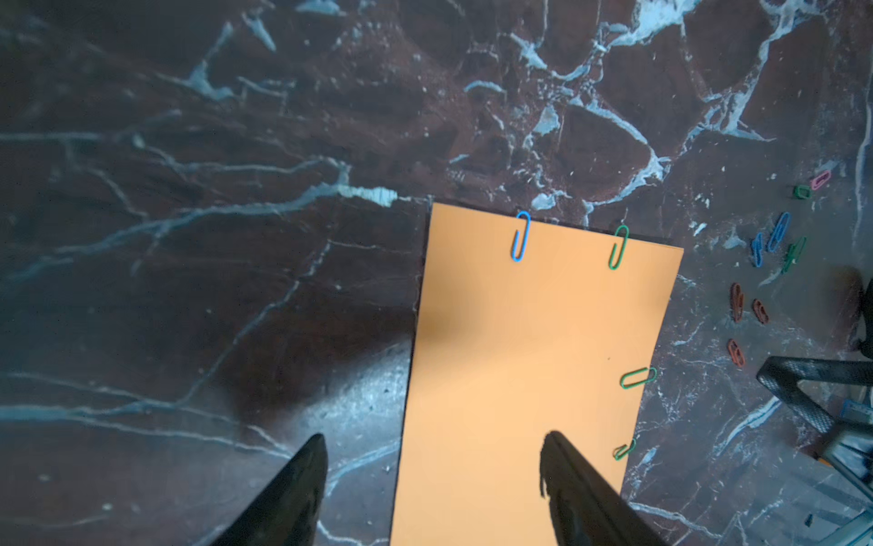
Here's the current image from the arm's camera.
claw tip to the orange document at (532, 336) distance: 73 mm
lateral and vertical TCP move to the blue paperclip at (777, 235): Right by 239 mm / up by 13 mm
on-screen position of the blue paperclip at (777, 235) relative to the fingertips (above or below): Above
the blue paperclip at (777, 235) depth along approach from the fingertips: 139 mm
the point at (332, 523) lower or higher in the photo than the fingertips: Lower
